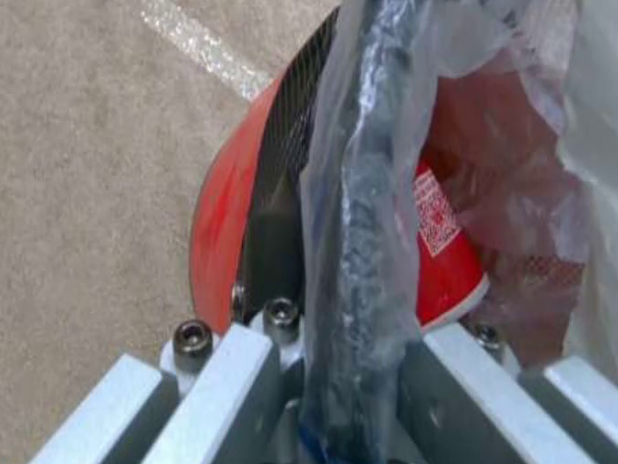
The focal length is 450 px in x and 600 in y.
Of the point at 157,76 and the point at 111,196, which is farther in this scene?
the point at 157,76

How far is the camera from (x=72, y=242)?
389 millimetres

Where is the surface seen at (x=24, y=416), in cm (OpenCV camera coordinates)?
(-22.9, 11.1, 34.1)

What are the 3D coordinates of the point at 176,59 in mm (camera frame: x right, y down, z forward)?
(-150, -147, 487)

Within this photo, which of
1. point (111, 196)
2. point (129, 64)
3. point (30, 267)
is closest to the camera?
point (30, 267)

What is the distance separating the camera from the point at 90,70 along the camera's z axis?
0.44m

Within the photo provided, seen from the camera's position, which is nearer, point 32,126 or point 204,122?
point 32,126

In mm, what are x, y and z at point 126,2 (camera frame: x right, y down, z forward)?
(-207, -196, 478)

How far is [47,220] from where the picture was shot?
38.4 centimetres

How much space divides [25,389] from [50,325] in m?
0.04

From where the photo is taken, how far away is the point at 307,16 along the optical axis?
0.59 metres

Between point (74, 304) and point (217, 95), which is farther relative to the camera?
point (217, 95)

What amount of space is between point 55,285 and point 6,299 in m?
0.04

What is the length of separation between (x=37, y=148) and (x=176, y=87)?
0.494 feet

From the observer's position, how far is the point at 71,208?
396 mm

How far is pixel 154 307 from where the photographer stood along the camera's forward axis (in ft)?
1.34

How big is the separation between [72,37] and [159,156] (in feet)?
0.44

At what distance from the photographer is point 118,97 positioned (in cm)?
44.4

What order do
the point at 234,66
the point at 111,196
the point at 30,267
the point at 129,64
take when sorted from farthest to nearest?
the point at 234,66 → the point at 129,64 → the point at 111,196 → the point at 30,267

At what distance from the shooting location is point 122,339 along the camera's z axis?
1.273 feet

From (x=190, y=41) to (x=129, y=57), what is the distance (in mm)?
74

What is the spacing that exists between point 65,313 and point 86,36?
22.3 centimetres

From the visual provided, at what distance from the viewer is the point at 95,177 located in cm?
41.3
